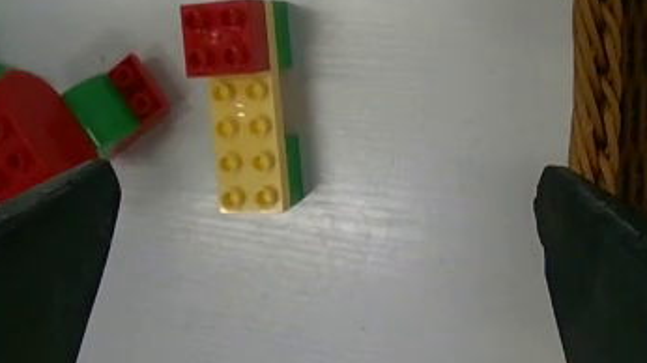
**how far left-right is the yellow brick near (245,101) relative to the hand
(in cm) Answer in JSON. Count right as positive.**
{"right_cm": -4.1}

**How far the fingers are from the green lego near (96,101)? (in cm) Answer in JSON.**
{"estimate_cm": 22.7}

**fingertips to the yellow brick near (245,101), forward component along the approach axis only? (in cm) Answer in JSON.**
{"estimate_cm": 12.2}

